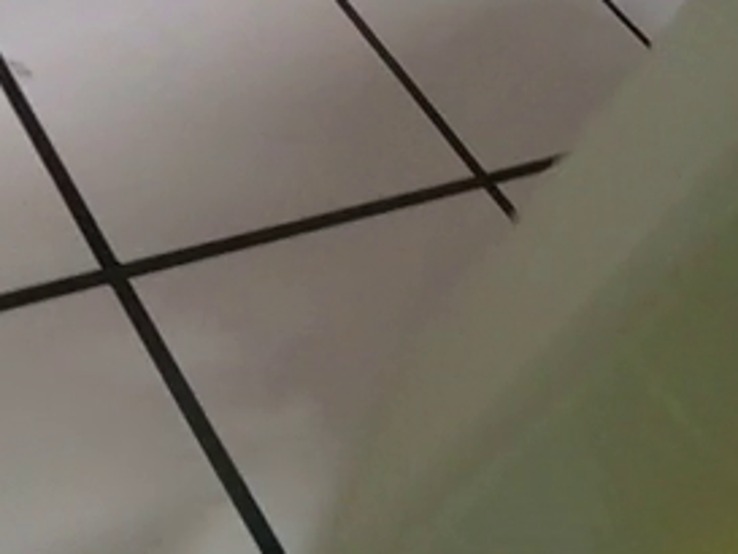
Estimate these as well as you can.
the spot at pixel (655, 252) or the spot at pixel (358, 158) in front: The spot at pixel (655, 252).
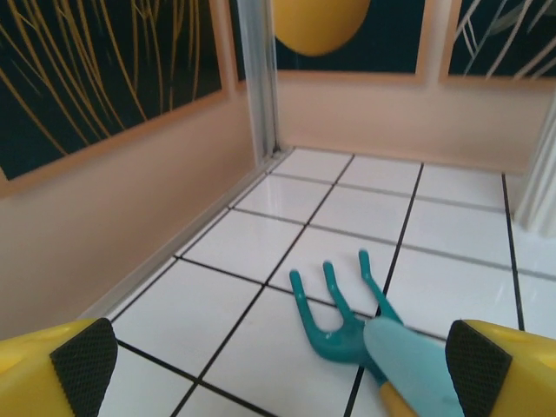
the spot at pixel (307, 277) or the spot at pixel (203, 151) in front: The spot at pixel (307, 277).
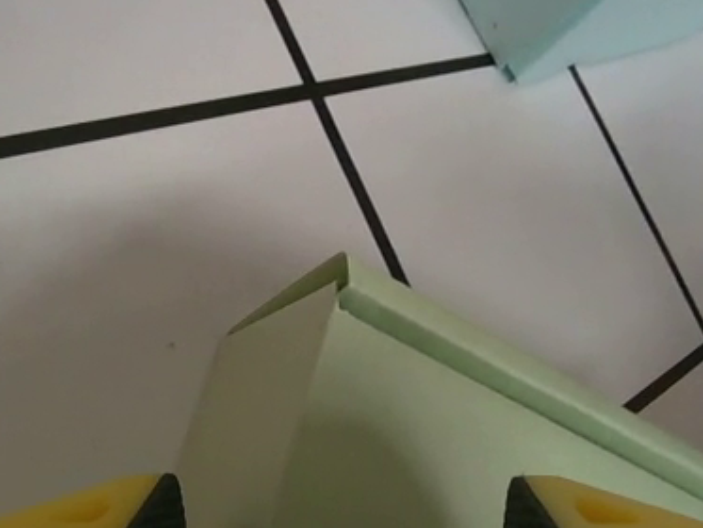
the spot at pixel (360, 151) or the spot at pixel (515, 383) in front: The spot at pixel (515, 383).
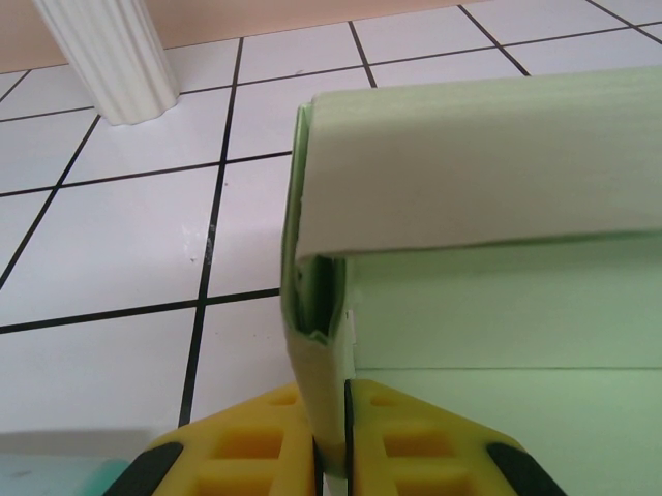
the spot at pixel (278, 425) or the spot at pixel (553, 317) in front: The spot at pixel (278, 425).
